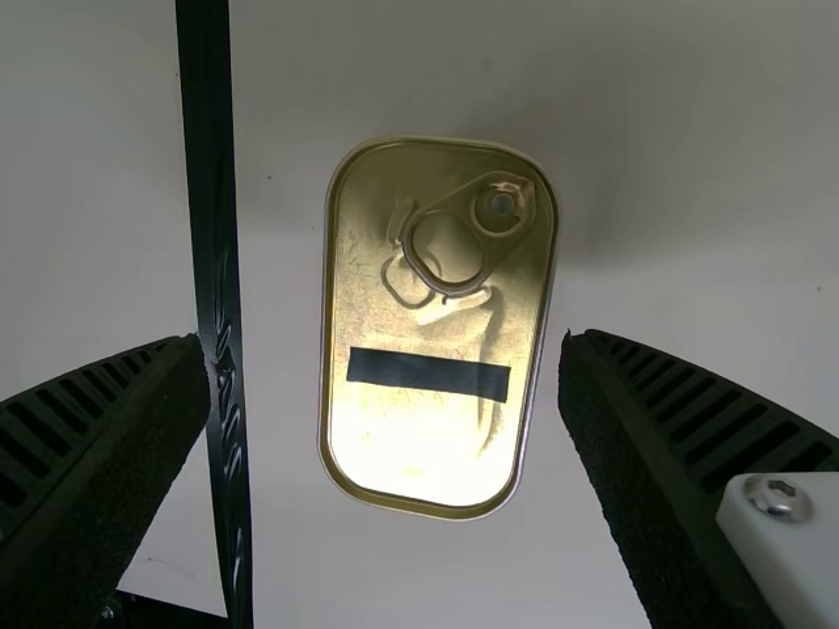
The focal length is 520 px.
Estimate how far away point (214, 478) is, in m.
0.220
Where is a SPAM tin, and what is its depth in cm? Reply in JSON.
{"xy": [421, 452], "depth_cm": 14.2}
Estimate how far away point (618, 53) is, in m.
0.147
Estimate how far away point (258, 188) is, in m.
0.178
